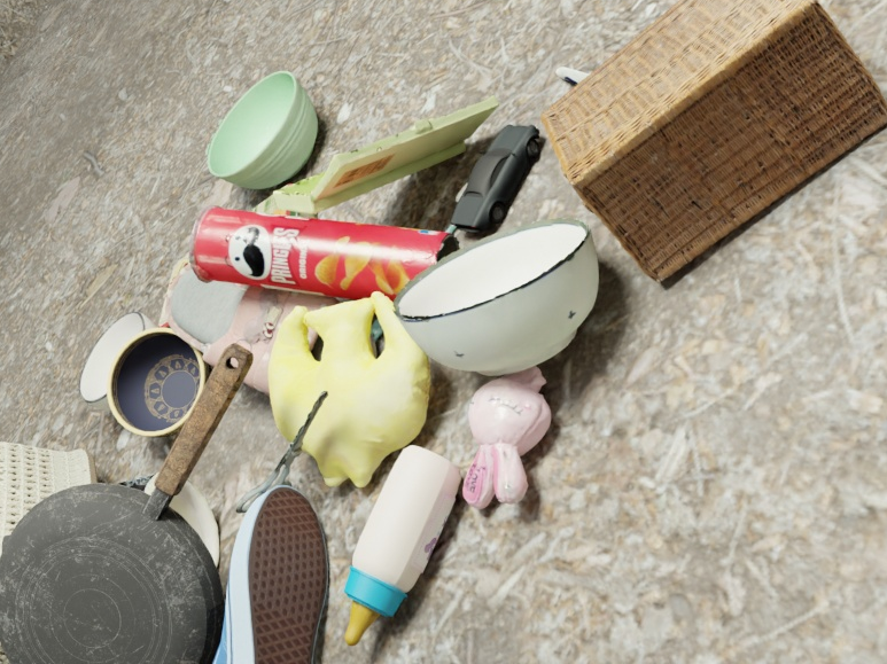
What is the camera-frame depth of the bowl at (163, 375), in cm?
110.3
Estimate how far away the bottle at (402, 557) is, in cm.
75.6
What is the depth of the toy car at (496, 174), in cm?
92.7
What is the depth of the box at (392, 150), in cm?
96.1
